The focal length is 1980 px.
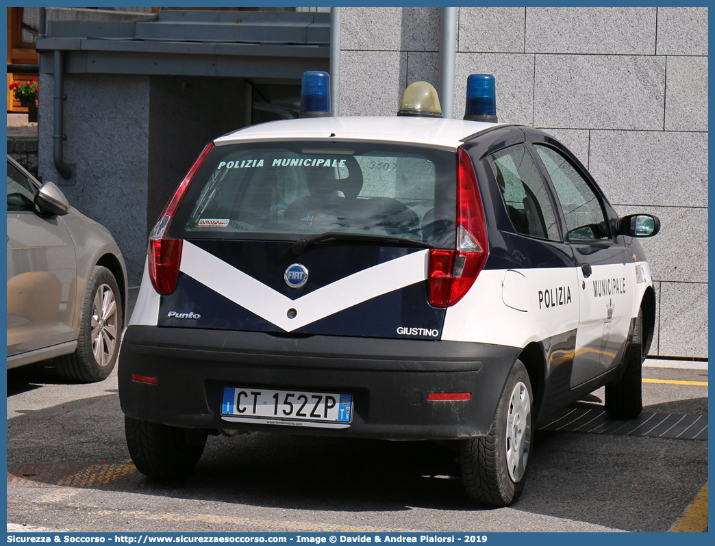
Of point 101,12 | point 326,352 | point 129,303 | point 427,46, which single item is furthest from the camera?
point 101,12

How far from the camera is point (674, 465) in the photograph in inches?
384

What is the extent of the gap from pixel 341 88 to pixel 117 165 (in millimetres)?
9474

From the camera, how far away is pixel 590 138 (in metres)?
16.9

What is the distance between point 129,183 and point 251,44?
2865 millimetres

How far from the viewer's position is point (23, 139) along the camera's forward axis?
2800 cm

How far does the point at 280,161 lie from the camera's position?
8211 mm

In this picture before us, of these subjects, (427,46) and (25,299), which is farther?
(427,46)

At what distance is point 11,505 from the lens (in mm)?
7984

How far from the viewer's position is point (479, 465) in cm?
781

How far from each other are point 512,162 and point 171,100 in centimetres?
1916

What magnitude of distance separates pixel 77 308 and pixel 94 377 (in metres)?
0.77

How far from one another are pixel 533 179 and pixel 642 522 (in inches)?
78.0

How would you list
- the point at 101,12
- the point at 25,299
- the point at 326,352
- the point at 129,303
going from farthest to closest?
the point at 101,12
the point at 129,303
the point at 25,299
the point at 326,352

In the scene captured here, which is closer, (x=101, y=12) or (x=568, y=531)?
(x=568, y=531)

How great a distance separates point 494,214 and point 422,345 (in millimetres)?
765

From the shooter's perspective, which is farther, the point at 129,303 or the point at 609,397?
the point at 129,303

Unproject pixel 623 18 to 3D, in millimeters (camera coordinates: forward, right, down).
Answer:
(16687, 2248, -2155)

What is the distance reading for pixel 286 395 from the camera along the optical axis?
25.1 feet

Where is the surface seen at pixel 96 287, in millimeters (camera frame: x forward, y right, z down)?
(13820, -1823, 98)

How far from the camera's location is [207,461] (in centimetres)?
957

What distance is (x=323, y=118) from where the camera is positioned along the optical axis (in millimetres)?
9312

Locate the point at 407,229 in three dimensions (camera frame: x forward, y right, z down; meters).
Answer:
(7.66, 0.20, -0.17)
